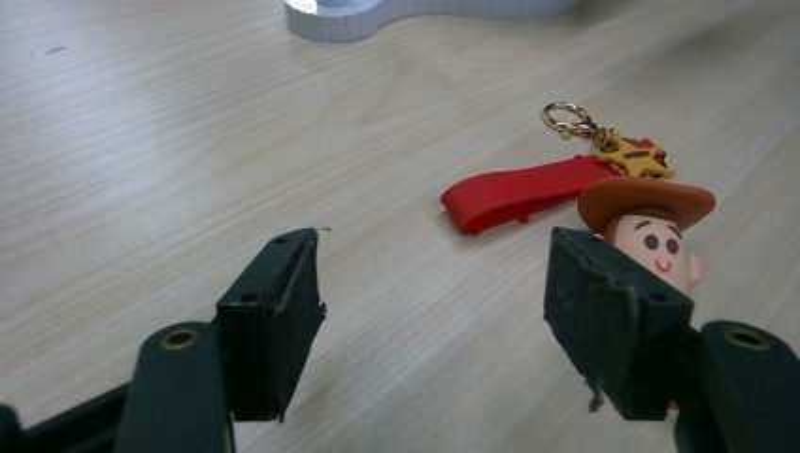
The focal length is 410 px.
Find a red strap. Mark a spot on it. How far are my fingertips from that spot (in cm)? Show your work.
Where the fingertips would meet: at (435, 253), depth ≈ 11.4 cm
Red strap: at (499, 197), depth ≈ 14.9 cm
Forward = object depth - fingertip depth = 14.9 - 11.4 = 3.5 cm
Right of the fingertips ≈ 2.6 cm
Down from the fingertips ≈ -1.8 cm
Distance = sqrt(forward^2 + right^2 + down^2) = sqrt(3.5^2 + 2.6^2 + (-1.8)^2) = 4.7 cm
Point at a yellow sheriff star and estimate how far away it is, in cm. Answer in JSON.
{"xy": [625, 155], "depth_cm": 17.2}
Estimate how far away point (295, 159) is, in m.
0.18
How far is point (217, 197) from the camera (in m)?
0.16
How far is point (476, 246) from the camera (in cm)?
15.2
